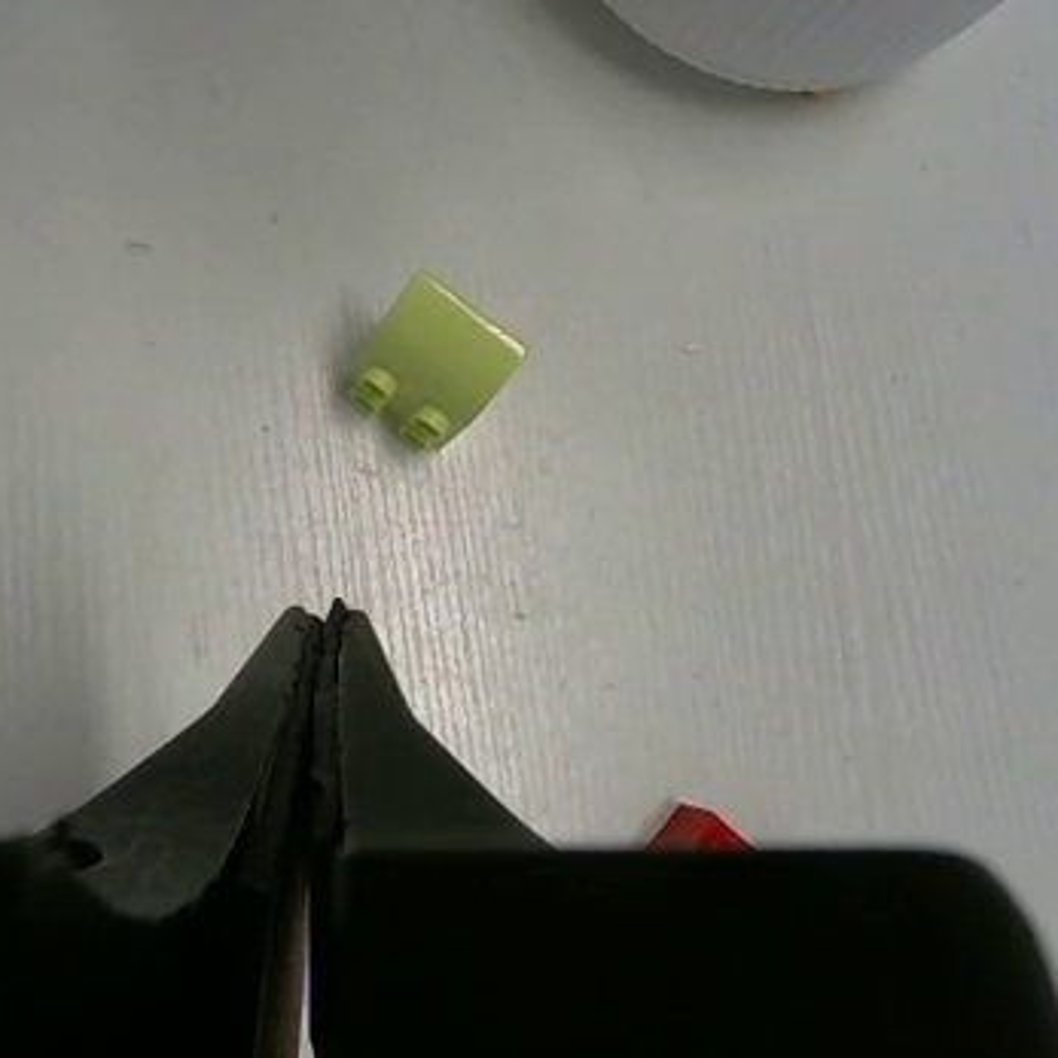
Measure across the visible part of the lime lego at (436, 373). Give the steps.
Actual size ~ 3.2 cm
Edge pixels: (376, 325), (483, 411)
Size in pixels = sqrt((483 - 376)**2 + (411 - 325)**2) = 137 px
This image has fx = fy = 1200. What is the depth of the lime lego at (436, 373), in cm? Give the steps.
Depth = focal length * actual size / size in pixels = 1200 * 3.2 / 137 = 28.0 cm
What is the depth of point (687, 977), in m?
0.032
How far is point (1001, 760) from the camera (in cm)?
33.2
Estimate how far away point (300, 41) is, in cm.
32.7
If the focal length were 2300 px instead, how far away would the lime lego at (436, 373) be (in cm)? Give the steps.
Depth = focal length * actual size / size in pixels = 2300 * 3.2 / 137 = 53.7 cm
